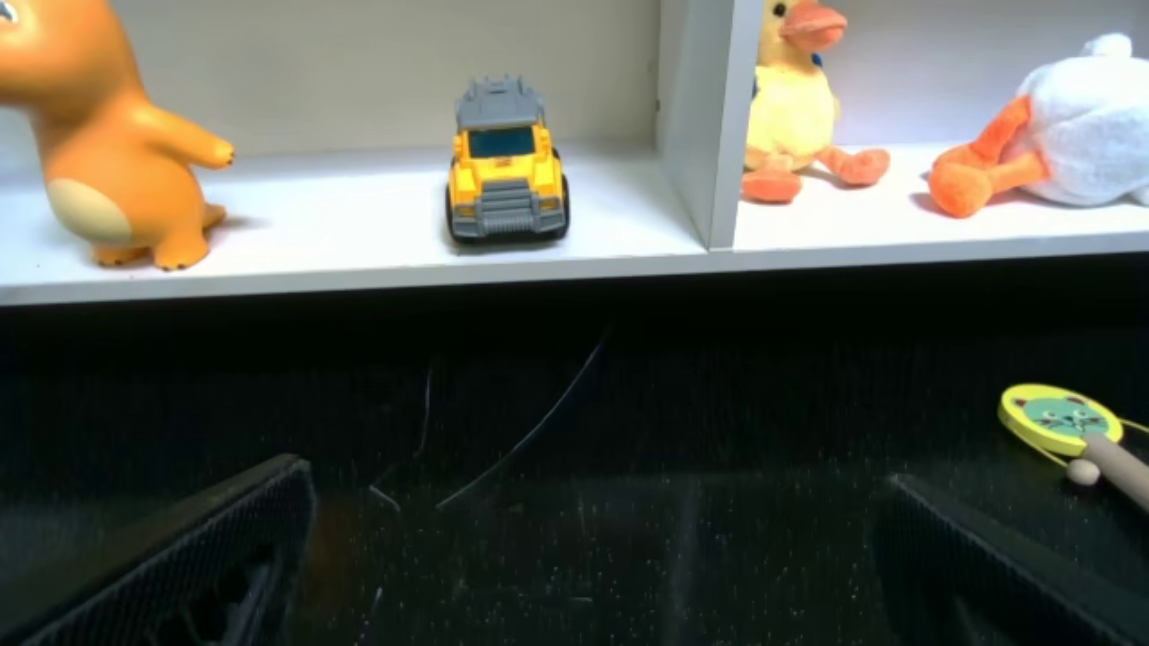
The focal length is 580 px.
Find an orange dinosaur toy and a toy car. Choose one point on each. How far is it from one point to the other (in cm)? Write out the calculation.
Orange dinosaur toy: at (121, 149), depth ≈ 26.5 cm
Toy car: at (508, 194), depth ≈ 27.4 cm
Gap in the image plane ≈ 17.9 cm
Depth gap = 27.4 − 26.5 = 0.9 cm
Distance = √(gap in the image plane² + depth gap²) = √(17.9² + 0.9²) = 17.9 cm
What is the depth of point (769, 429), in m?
0.317
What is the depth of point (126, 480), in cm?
30.8
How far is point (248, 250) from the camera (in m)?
0.313
